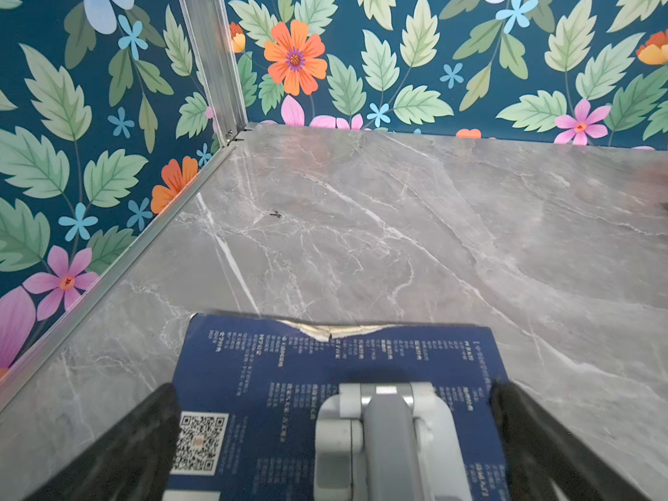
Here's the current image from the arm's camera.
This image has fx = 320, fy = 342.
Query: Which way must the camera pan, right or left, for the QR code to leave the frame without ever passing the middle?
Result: right
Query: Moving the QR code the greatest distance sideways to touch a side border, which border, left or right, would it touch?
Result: right
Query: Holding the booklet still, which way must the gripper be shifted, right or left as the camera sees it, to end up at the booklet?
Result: left
